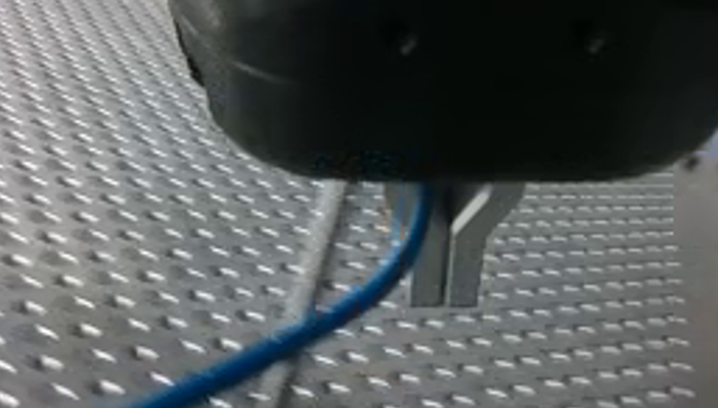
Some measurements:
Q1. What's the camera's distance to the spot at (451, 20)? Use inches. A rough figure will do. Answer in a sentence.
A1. It's roughly 3 in from the lens.

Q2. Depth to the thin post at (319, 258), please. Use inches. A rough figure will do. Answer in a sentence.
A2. I'd say 9 in.

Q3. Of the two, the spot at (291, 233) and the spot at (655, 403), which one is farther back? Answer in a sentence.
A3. I'd go with the spot at (291, 233).

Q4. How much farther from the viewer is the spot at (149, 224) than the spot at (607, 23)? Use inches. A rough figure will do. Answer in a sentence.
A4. The spot at (149, 224) is farther by 10 in.

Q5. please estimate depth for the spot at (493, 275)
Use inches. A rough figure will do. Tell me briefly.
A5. Around 15 in.

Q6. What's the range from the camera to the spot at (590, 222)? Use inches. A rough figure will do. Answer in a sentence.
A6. The depth is 18 in.

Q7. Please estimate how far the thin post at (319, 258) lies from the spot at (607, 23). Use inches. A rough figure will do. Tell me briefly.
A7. Around 6 in, point to point.

